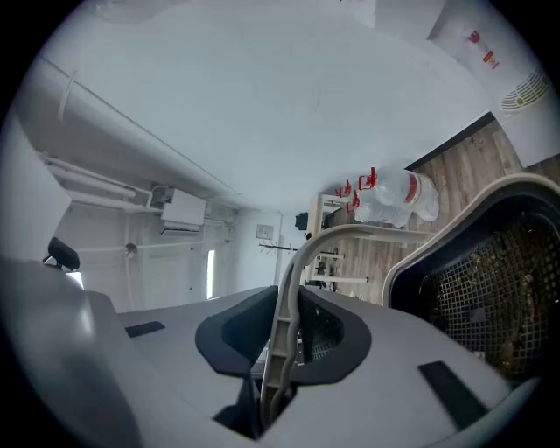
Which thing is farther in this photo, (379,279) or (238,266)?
(238,266)

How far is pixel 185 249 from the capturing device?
7.349ft

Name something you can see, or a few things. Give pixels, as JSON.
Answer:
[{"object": "bin", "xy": [489, 289]}]

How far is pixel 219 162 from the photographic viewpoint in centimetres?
110.2

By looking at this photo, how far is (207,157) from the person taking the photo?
100.8 centimetres

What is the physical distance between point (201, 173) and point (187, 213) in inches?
36.08

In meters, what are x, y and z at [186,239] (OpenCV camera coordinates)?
(-1.932, 0.387, 2.260)

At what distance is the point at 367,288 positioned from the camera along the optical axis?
1.221 meters

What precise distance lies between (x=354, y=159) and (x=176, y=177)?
2.038 meters

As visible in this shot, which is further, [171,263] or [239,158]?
[171,263]

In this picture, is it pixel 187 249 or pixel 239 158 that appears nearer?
pixel 239 158

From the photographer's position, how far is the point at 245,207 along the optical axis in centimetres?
332.5

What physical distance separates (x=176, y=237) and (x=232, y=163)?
6.345ft

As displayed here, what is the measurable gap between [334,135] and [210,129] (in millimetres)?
769

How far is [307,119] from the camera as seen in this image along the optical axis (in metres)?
0.583

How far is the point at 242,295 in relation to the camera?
0.085 m

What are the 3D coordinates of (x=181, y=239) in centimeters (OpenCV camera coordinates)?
(-195.3, 37.1, 213.1)

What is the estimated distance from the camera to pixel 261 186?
5.569ft
